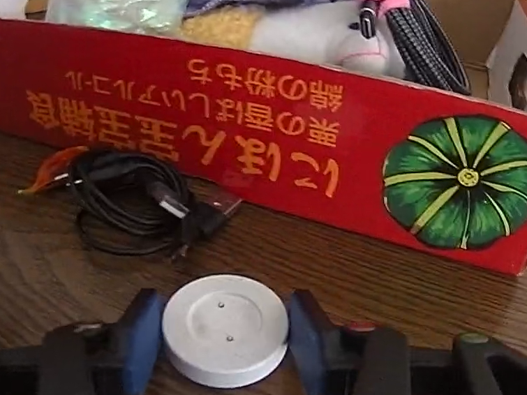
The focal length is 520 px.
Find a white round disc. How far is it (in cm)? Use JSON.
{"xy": [225, 331], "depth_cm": 14.1}
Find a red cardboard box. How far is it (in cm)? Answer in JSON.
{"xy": [224, 125], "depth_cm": 20.0}
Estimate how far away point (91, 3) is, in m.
0.21
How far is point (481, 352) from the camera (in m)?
0.08
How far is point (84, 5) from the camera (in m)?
0.21
